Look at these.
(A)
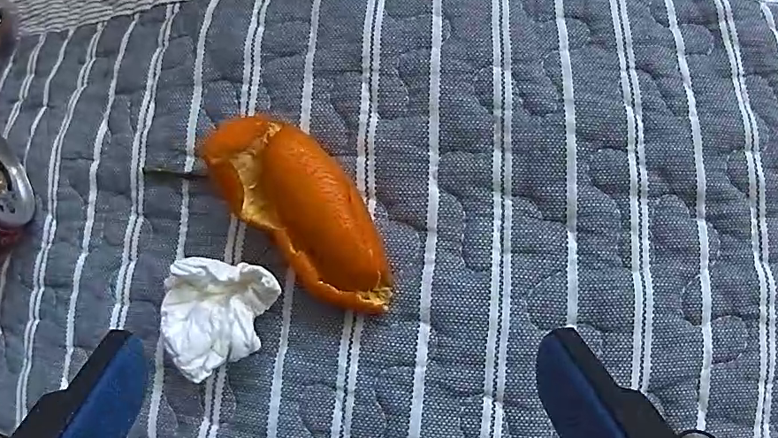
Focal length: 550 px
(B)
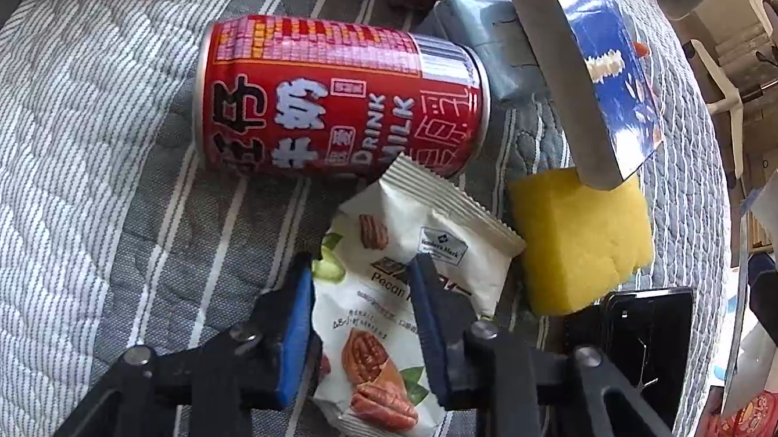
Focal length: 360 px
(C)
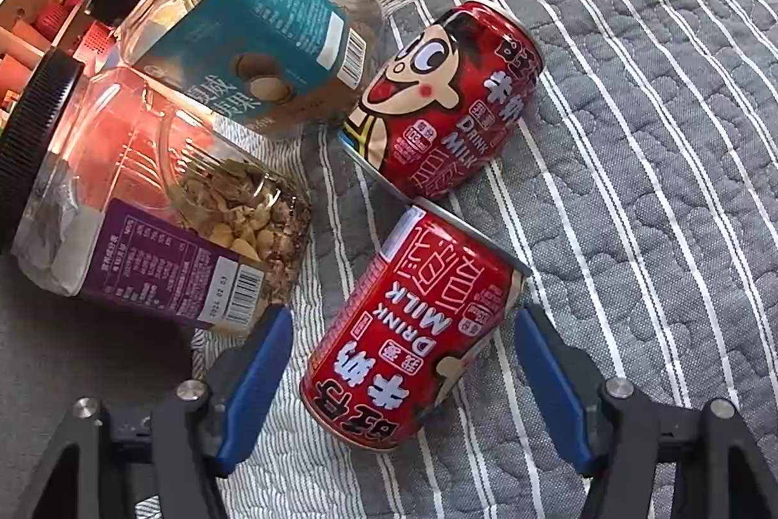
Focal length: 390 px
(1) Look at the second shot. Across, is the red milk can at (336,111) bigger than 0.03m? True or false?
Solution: true
